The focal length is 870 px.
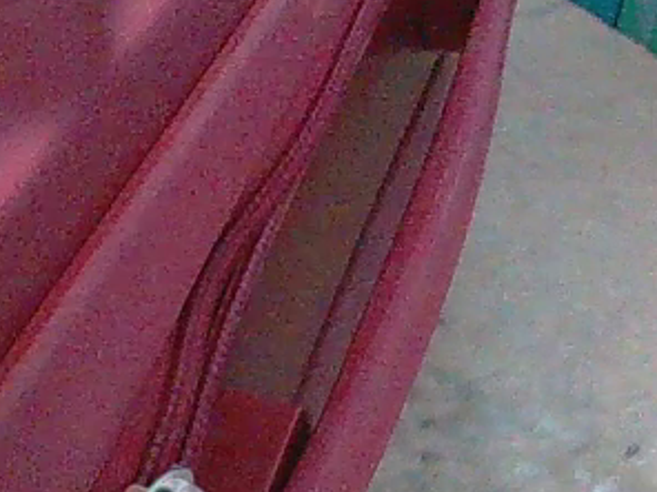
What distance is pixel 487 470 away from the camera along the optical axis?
23.4 centimetres

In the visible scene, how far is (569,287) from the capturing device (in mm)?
279

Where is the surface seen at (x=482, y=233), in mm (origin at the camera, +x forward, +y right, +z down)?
(299, 50, -4)

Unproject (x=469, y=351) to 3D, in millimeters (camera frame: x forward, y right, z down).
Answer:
(263, 41, 31)

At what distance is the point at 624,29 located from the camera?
39.9 centimetres

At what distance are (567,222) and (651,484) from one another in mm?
97

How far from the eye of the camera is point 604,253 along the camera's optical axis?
11.35 inches

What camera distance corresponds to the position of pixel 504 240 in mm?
295

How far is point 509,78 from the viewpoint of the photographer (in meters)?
0.361

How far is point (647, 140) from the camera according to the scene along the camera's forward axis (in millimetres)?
327

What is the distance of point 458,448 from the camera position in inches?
9.42

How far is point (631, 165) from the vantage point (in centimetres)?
31.8

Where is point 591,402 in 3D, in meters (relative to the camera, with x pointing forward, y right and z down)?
(0.248, 0.071, 0.043)
